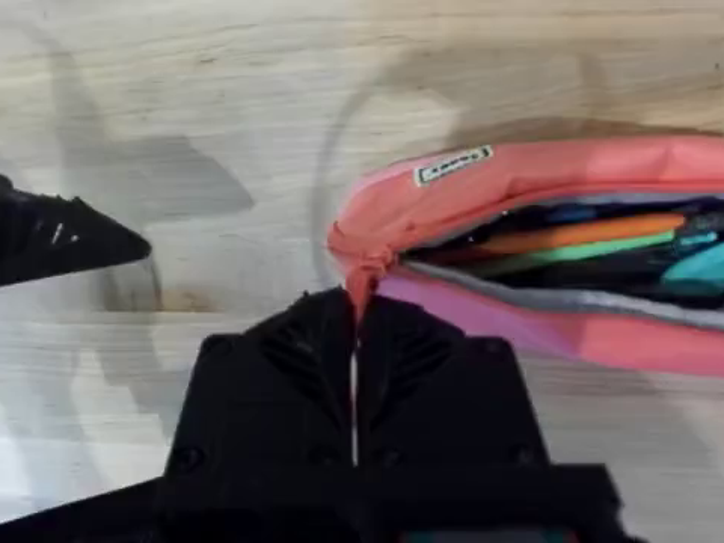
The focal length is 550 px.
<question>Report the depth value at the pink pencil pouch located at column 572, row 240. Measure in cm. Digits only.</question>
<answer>25.6</answer>
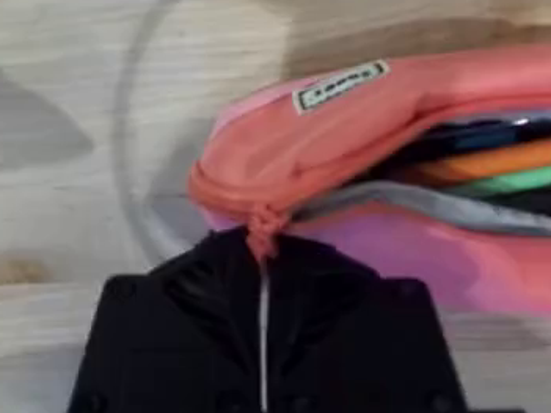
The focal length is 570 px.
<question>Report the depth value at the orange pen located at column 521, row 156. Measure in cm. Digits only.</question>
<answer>22.5</answer>
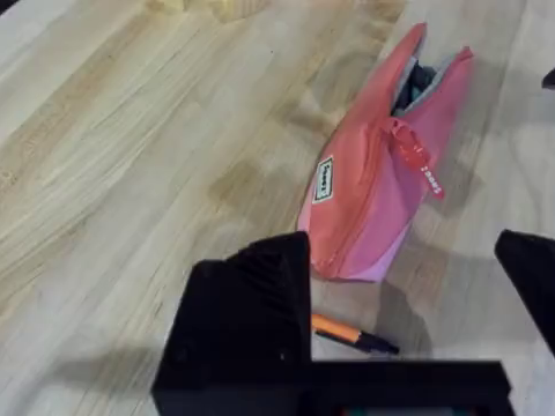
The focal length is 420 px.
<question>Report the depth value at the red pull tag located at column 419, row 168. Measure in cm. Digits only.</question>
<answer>29.3</answer>
